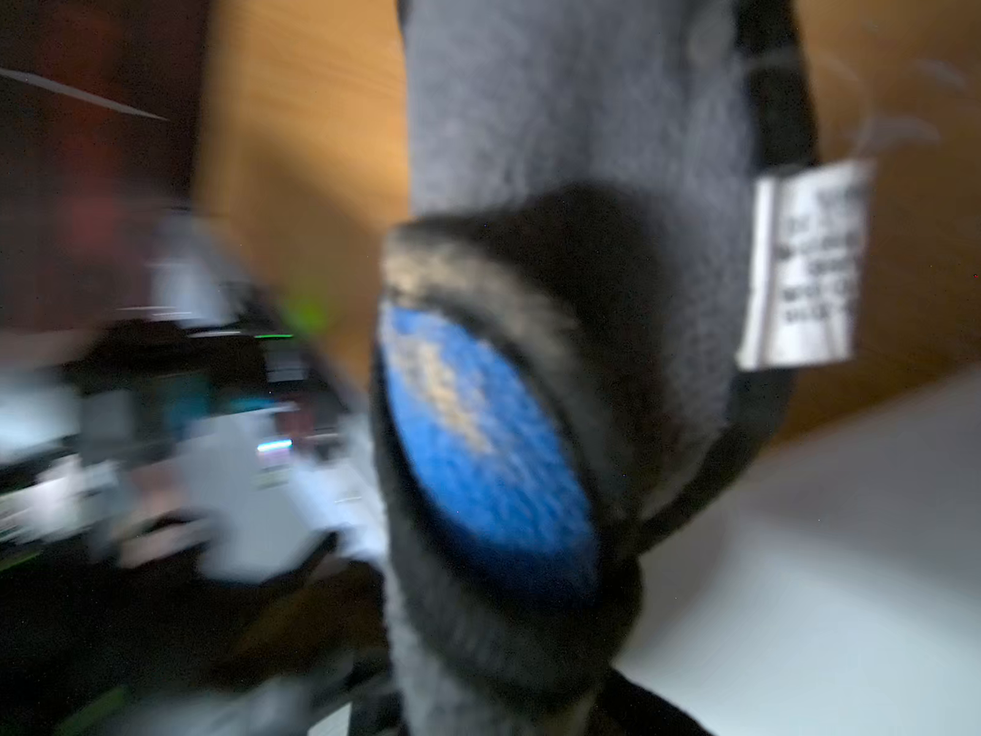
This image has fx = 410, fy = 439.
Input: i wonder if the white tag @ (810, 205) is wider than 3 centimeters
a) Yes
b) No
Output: b) No
